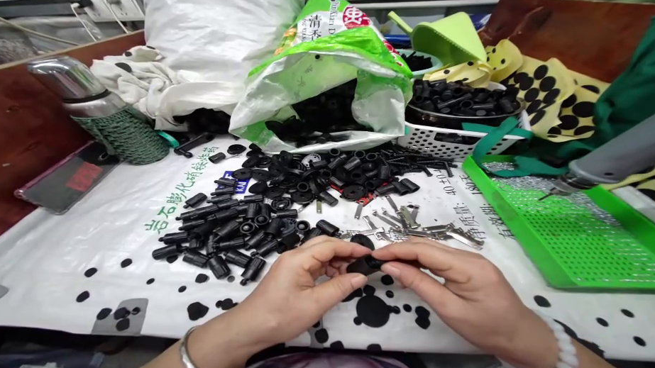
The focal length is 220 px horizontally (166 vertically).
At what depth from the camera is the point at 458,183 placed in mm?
391

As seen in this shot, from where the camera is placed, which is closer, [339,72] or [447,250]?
[447,250]

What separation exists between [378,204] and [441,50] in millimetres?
633

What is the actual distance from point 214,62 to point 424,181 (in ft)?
1.59

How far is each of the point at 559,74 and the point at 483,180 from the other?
29.0 cm

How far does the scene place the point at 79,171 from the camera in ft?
1.12

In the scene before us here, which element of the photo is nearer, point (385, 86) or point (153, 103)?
point (385, 86)

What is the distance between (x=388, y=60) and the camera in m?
0.28

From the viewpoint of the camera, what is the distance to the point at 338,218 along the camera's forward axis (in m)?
0.33

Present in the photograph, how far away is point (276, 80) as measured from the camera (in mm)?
270

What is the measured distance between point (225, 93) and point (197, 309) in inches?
16.34

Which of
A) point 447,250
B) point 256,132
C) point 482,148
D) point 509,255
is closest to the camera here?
point 447,250

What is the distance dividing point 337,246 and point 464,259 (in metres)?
0.10

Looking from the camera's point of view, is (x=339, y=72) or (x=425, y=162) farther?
(x=425, y=162)

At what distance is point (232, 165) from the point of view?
0.42m

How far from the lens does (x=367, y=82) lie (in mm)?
304

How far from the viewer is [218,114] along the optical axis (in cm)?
44.4

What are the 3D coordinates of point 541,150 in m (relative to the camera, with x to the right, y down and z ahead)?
(0.356, -0.077, 0.388)

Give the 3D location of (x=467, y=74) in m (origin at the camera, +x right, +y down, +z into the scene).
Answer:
(0.315, -0.329, 0.487)

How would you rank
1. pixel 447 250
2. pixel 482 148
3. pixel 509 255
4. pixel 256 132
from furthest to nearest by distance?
pixel 256 132 > pixel 482 148 > pixel 509 255 > pixel 447 250

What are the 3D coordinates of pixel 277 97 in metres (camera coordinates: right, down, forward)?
(-0.071, -0.162, 0.293)

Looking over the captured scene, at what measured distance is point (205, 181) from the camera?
1.280 feet

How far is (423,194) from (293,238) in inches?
8.82
